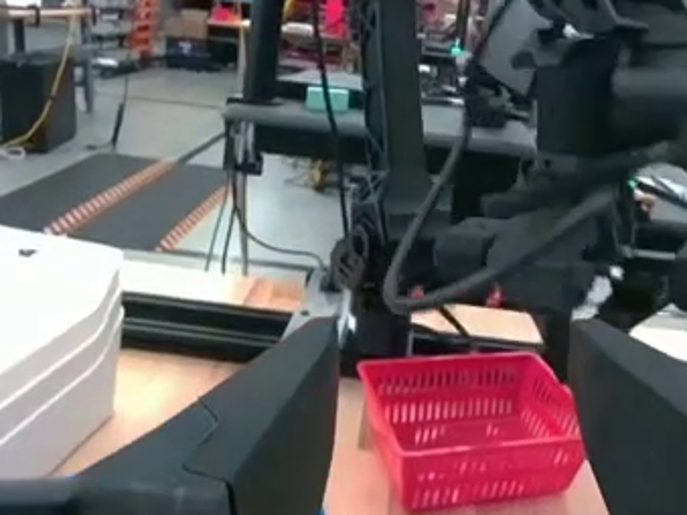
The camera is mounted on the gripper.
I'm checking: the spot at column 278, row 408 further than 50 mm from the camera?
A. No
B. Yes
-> B.
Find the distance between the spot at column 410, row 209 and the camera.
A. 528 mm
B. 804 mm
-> A.
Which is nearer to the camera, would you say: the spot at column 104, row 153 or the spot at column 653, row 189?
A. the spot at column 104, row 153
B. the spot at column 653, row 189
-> B.
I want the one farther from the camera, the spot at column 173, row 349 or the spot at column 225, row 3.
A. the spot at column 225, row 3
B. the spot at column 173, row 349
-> A.
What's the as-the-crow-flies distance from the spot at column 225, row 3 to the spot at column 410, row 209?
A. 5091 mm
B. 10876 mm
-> A.
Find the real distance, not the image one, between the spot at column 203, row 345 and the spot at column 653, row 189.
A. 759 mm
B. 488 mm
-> A.
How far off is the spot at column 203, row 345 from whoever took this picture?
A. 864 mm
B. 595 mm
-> B.
